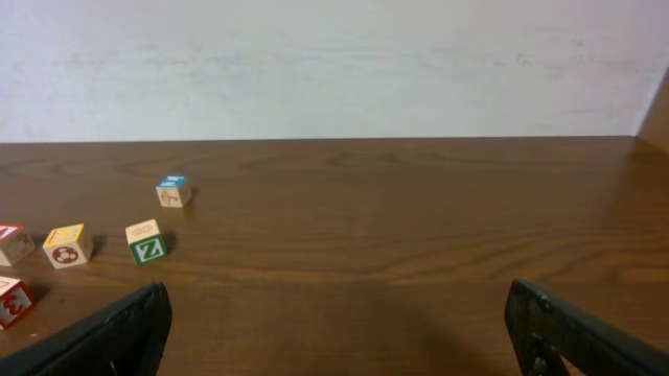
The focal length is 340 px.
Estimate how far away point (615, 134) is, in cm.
60.7
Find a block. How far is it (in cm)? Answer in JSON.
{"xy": [68, 244], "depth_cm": 33.5}
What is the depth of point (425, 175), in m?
0.49
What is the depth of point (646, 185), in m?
0.46
